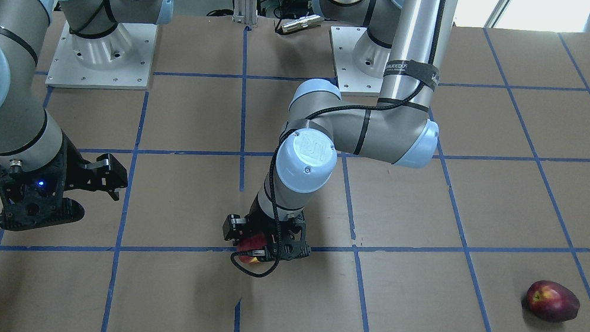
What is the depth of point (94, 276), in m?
0.81
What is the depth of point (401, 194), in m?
0.94
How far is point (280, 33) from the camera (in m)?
1.16
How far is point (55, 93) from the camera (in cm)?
103.6
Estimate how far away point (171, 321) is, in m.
0.78
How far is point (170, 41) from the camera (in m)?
1.15
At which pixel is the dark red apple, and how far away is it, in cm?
(553, 301), 76.1 cm
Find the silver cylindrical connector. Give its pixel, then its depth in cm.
(308, 21), 118.1 cm
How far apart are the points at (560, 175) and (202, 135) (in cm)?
85.7
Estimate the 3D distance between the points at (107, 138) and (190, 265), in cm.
38.7
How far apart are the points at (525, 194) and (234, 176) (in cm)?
67.1
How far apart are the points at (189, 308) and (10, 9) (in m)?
0.57
